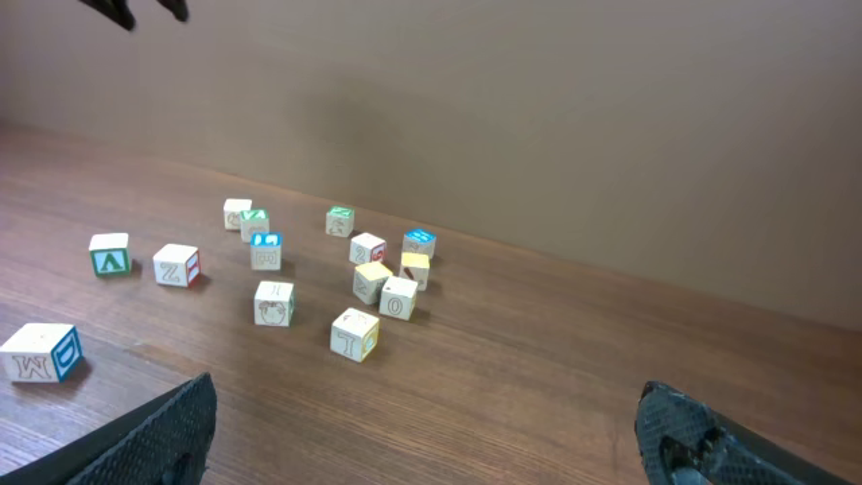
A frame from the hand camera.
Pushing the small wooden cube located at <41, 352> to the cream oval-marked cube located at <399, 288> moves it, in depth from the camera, farther
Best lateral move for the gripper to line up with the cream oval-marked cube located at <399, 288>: left.
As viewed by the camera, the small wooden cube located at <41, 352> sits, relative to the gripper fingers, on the left.
